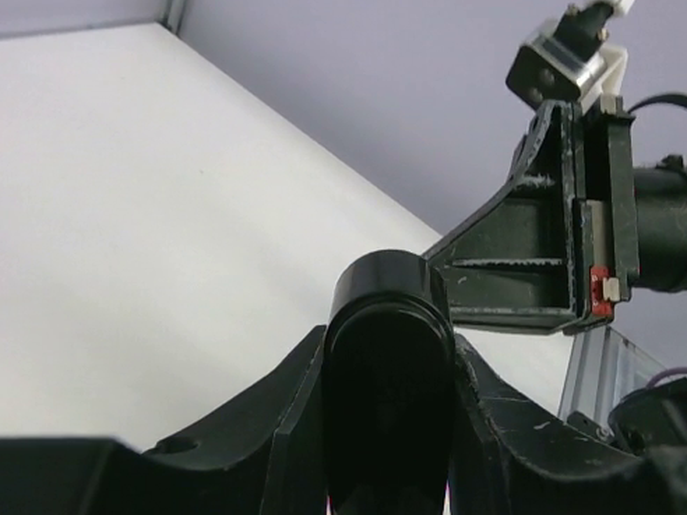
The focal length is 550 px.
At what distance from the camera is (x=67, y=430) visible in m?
0.351

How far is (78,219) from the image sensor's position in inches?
18.89

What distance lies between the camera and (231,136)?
677mm

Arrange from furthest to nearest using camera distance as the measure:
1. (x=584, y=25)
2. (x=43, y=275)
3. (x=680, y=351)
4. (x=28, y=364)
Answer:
(x=680, y=351), (x=43, y=275), (x=28, y=364), (x=584, y=25)

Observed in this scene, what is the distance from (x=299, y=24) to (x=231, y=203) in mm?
314

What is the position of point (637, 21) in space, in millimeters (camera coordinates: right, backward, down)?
(328, -589, -264)

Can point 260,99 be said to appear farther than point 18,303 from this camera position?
Yes

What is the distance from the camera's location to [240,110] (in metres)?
0.732

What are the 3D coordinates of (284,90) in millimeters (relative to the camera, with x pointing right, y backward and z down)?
(-85, -805, -242)

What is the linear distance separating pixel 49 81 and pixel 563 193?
0.567 metres

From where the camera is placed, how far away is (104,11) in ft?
2.373

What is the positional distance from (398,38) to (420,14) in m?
0.041

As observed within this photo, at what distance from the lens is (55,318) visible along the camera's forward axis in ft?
1.325

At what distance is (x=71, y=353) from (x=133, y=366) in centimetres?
4.1

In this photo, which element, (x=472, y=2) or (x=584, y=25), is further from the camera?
(x=472, y=2)

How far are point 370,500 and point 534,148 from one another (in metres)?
0.183

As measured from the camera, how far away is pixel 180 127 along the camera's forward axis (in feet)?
2.109

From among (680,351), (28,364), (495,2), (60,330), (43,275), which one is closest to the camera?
(28,364)

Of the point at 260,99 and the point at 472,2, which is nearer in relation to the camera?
the point at 472,2

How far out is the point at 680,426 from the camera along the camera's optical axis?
0.392m

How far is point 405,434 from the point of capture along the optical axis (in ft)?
0.361

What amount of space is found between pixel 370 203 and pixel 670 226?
49.4 centimetres

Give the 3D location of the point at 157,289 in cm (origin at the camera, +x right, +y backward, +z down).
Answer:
(-15.3, -46.1, 2.7)
